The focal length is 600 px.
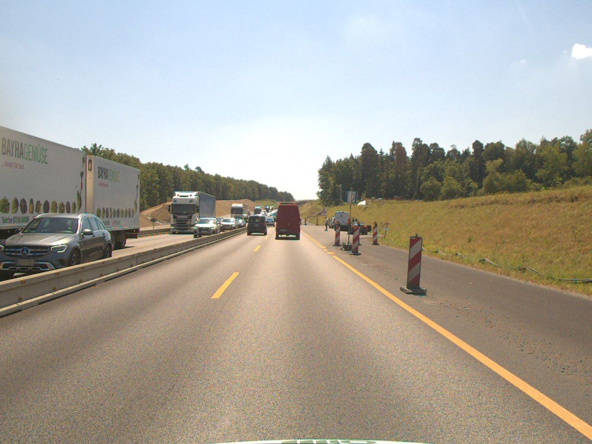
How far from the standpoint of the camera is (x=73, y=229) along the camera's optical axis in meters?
18.4

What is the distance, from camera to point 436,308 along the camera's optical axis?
10920mm

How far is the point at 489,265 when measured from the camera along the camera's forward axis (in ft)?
73.6

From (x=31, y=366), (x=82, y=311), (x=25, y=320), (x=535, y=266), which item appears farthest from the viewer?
(x=535, y=266)

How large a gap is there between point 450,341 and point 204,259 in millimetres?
16653

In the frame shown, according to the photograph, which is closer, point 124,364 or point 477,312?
point 124,364

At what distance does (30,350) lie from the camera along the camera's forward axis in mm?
7069

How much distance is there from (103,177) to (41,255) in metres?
11.9

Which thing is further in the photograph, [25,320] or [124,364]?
[25,320]

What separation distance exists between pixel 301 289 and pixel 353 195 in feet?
60.4

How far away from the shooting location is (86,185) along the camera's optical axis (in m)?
24.4

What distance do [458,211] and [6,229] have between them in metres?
34.8

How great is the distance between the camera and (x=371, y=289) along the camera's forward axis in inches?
540

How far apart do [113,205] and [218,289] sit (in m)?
16.4

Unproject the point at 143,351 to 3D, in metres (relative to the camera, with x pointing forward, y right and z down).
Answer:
(7.09, -1.81, 1.46)

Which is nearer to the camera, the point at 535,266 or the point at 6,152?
the point at 6,152

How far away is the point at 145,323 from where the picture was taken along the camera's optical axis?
8.85 metres

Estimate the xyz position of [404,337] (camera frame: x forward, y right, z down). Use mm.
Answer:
(8132, 1477, 1496)

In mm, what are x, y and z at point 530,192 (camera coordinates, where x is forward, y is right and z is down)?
(33122, 13023, -1545)

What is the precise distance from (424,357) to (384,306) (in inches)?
157

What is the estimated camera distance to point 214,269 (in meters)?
18.9

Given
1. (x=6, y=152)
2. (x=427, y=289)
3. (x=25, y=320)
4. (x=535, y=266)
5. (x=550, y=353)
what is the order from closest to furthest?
(x=550, y=353) < (x=25, y=320) < (x=427, y=289) < (x=6, y=152) < (x=535, y=266)

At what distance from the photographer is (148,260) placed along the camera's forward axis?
19.9m
